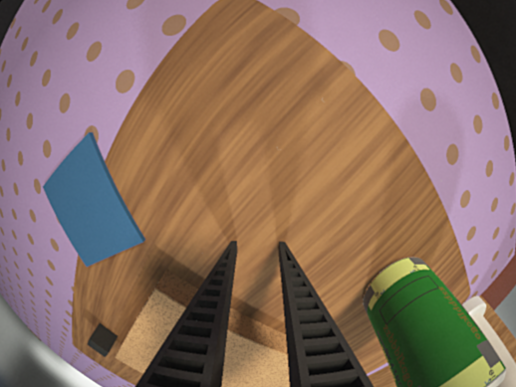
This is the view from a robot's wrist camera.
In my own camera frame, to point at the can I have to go down.
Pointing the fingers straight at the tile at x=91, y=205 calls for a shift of 12.5cm to the left and 3.0cm up.
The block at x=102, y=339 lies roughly 24.0cm from the fingertips.
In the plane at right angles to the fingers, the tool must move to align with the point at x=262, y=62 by 0.2cm to the right and 11.0cm up.
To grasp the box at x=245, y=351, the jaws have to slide left.
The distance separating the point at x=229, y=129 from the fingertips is 7.3cm.
